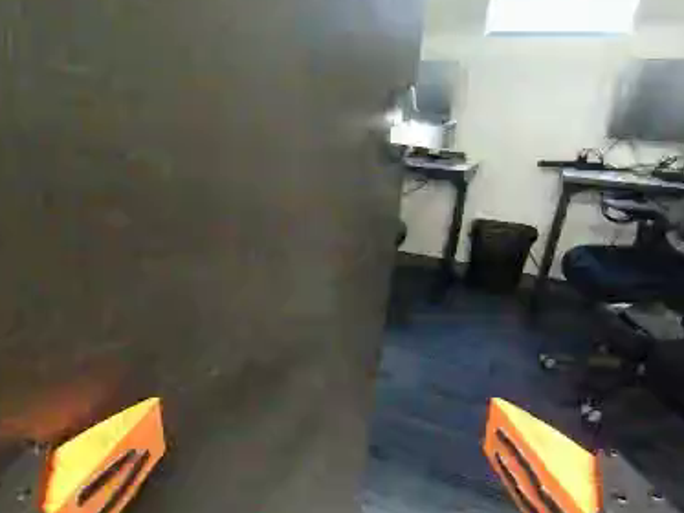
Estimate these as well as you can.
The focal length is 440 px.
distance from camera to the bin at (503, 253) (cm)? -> I'd say 276.4 centimetres.
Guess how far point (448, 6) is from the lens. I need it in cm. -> About 277.6 centimetres.
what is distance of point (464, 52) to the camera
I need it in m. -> It's 2.801 metres away.
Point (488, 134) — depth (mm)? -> 2872 millimetres.
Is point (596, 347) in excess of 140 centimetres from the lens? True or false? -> True.
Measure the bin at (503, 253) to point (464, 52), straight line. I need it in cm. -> That's roughly 121.0 centimetres.
